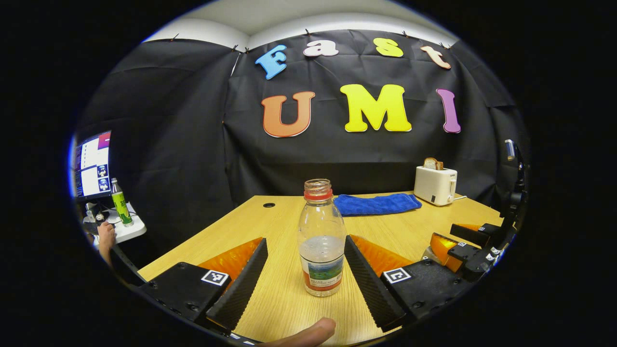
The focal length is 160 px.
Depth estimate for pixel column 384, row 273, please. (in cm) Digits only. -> 6.5
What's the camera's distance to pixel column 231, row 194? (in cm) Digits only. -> 76.4
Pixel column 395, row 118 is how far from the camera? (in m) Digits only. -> 0.576
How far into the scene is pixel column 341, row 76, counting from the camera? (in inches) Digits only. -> 24.0
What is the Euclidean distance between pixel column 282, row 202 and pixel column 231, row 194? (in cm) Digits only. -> 35.1
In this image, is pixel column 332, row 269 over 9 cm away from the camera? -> Yes.
